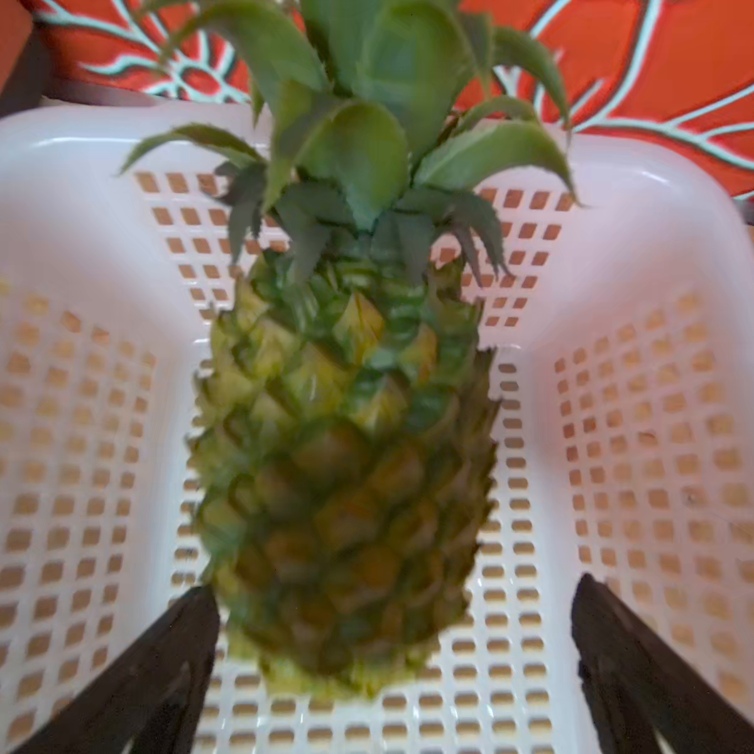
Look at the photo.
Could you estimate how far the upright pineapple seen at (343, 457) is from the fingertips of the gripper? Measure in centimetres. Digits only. 3.4
